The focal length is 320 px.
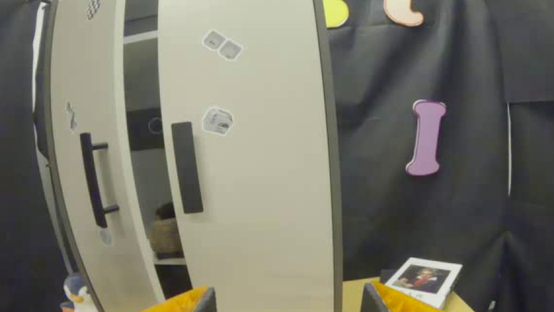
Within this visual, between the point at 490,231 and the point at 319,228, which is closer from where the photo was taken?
the point at 319,228

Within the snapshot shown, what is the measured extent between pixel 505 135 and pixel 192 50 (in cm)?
110.1

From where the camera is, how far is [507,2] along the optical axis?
2.451 feet

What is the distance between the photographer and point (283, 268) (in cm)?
49.1

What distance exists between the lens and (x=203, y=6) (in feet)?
1.326

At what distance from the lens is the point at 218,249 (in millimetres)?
464

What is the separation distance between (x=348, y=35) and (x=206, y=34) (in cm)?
72.9

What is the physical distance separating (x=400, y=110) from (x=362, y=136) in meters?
0.169

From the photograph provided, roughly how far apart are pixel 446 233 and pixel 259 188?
35.77 inches

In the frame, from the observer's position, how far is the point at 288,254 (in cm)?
48.8

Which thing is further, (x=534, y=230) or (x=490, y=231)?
(x=490, y=231)

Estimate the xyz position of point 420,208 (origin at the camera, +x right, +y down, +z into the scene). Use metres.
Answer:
(0.516, 0.209, 1.017)

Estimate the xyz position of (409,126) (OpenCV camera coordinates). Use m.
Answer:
(0.451, -0.119, 0.994)

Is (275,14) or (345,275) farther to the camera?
(345,275)

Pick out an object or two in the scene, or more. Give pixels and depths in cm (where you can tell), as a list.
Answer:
- dark shoe (163, 232): 50.7 cm
- toy penguin (80, 302)

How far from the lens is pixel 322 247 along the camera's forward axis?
1.636ft

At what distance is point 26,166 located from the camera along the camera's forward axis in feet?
2.831

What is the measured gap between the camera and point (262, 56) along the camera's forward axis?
0.433m
